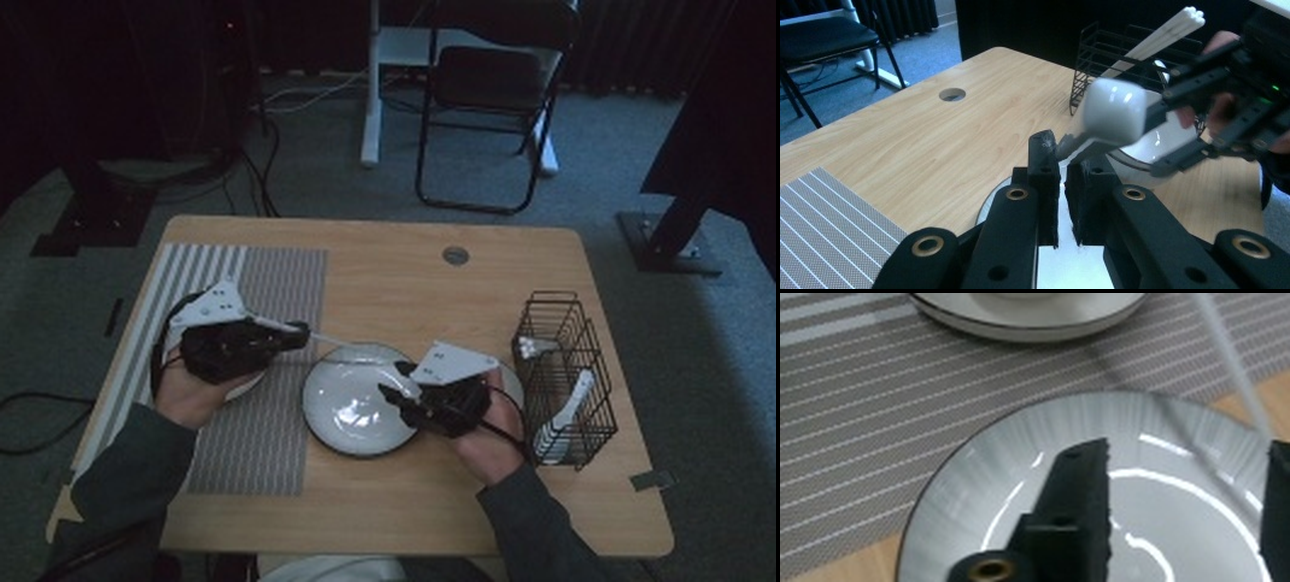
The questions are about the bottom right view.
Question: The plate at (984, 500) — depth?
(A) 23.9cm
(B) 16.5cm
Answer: (A)

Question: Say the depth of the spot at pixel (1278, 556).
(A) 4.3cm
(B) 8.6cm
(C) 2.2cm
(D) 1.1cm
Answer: (B)

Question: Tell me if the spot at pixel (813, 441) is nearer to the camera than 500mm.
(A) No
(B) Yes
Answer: (B)

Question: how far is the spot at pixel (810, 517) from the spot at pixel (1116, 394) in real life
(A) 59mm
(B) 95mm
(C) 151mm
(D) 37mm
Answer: (C)

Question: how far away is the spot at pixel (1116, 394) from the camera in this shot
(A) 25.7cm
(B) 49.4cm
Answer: (A)

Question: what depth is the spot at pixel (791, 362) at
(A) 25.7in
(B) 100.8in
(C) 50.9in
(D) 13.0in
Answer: (D)

